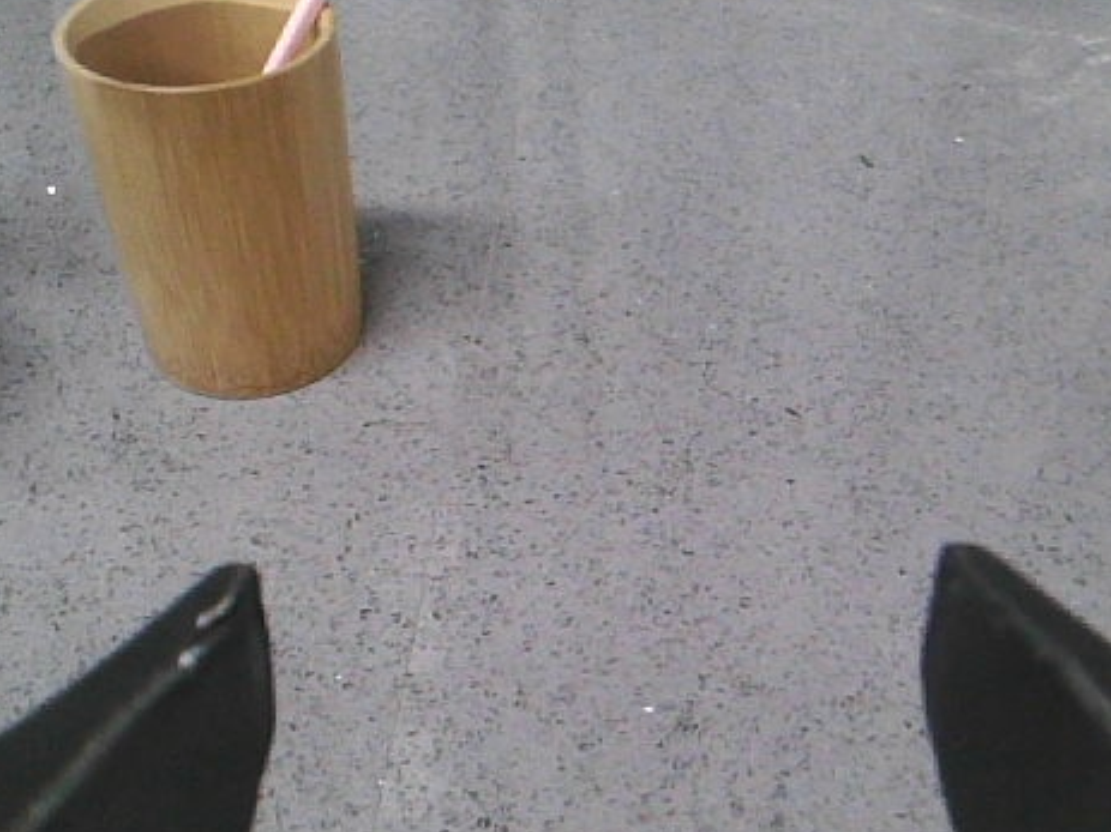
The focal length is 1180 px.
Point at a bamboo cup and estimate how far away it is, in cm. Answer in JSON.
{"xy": [221, 157], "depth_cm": 34.8}
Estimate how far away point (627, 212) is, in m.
0.52
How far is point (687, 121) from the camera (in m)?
0.57
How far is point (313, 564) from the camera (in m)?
0.37
